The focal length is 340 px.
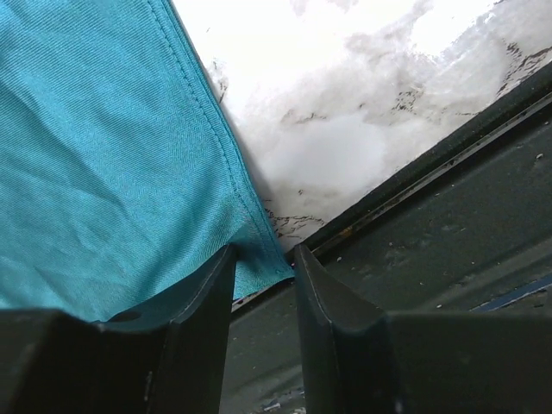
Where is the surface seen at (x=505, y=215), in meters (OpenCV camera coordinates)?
(0.086, 0.002, 0.127)

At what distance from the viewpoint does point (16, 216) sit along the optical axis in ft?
0.51

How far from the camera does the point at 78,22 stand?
112 mm

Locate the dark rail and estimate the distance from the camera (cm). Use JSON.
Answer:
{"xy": [448, 233], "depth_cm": 13.4}

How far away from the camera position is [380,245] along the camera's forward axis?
5.52 inches

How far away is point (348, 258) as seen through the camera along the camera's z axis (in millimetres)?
145

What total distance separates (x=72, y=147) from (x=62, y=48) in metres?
0.04

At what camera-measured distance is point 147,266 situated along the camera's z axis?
16.1 cm

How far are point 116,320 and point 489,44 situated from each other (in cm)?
12.7

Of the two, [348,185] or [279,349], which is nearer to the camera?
[348,185]

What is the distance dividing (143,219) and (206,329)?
0.07m

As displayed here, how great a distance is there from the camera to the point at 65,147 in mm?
135

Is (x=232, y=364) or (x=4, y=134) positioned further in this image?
(x=232, y=364)

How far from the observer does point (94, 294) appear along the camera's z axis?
17.6cm

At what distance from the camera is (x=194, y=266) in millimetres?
156

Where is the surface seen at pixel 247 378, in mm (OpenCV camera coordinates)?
(-18, 97, 194)

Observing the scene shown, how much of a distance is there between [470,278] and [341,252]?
0.183 ft

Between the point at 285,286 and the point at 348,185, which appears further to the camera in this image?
the point at 285,286
